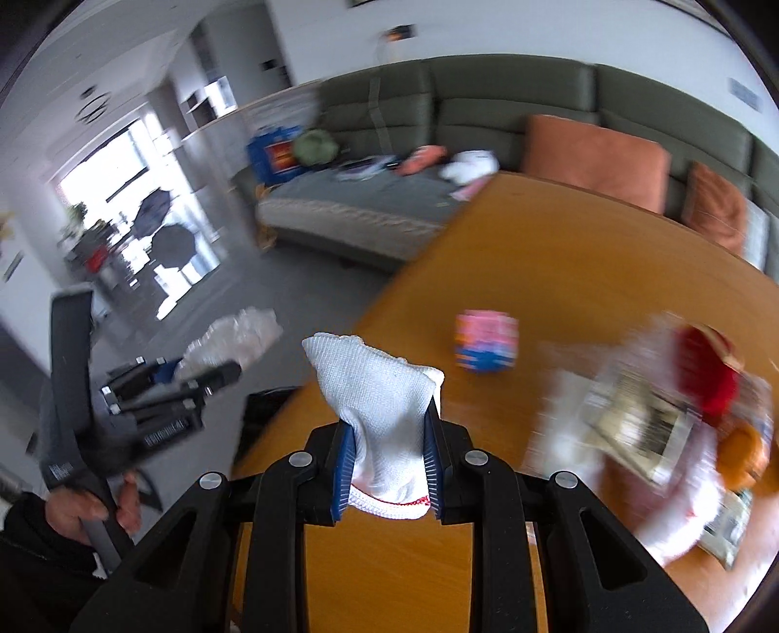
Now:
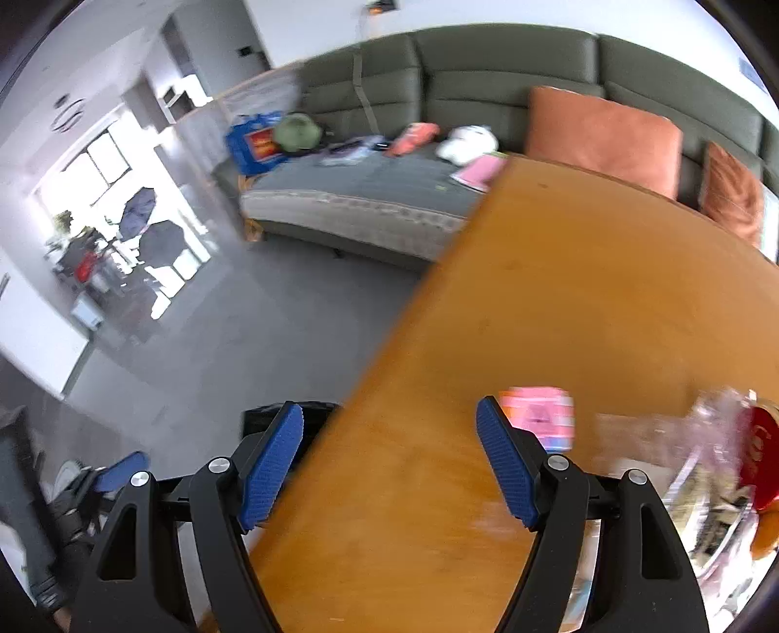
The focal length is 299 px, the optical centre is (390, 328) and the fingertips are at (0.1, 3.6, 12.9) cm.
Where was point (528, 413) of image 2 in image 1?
[477, 326]
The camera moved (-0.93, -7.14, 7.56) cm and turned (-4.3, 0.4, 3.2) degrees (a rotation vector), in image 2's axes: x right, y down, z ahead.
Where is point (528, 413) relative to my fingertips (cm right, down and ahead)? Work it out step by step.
In image 1: (477, 326)
Lens distortion: too large to triangulate
Depth by eye ≈ 15.8 cm
Right of the camera ≈ 8.1 cm
Down from the camera ≈ 5.0 cm
Offset = (right, down, depth) - fingertips = (8.1, 5.0, 15.8) - (0.1, 3.6, 12.9) = (8.0, 1.4, 2.9) cm
Is that point where the fingertips would close? no
